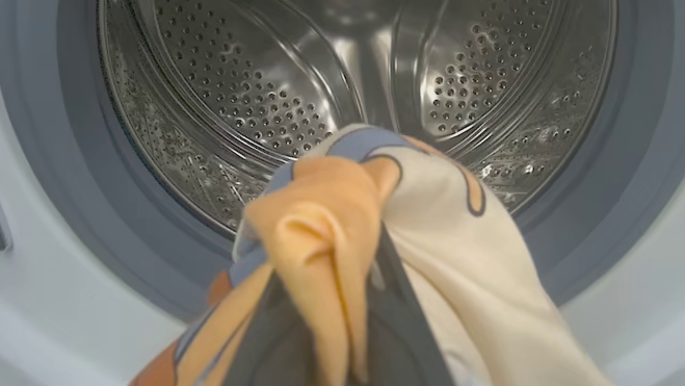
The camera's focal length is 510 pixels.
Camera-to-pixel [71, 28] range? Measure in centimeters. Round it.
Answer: 23cm.
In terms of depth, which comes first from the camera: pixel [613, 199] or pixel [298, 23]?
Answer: Pixel [613, 199].
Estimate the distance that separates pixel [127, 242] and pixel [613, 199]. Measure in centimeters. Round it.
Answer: 26cm.
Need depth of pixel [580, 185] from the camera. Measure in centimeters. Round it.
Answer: 29cm.
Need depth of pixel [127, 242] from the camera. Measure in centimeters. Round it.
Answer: 27cm.
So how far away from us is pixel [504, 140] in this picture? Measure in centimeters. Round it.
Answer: 60cm.
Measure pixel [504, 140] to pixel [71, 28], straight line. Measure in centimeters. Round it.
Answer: 49cm.
